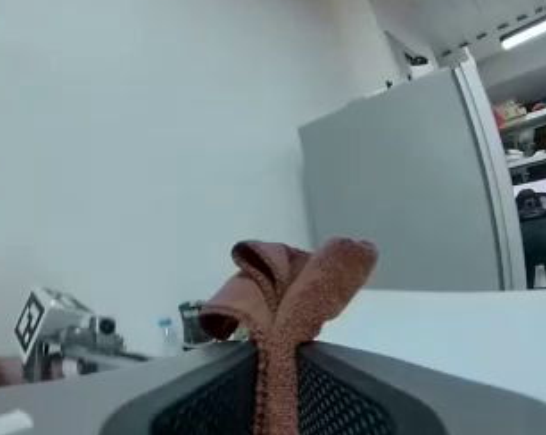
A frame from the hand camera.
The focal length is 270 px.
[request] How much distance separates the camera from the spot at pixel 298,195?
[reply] 1001 mm.
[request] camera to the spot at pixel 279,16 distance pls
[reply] Approximately 1121 mm.
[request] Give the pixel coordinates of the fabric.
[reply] 288,295
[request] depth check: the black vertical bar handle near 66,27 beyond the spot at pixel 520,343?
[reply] I don't see any black vertical bar handle in this image.
